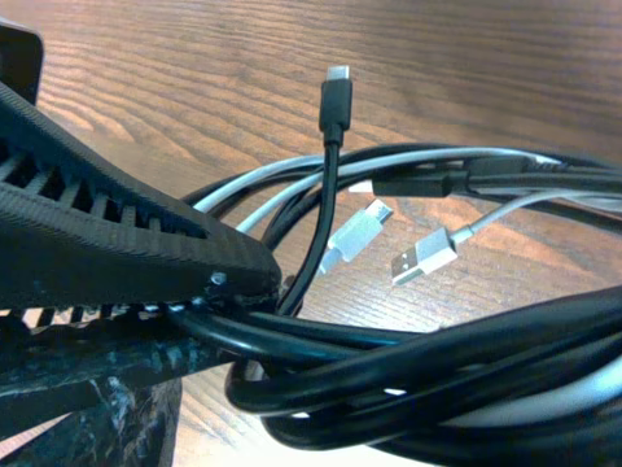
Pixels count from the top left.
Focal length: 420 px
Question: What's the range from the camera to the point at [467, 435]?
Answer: The depth is 0.068 metres.

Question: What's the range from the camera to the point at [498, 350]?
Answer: The depth is 0.068 metres.

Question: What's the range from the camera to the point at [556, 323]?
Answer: The depth is 0.068 metres.

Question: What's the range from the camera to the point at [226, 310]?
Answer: The depth is 0.072 metres.

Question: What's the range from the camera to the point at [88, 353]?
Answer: The depth is 0.062 metres.

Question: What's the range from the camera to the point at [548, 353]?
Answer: The depth is 0.068 metres.

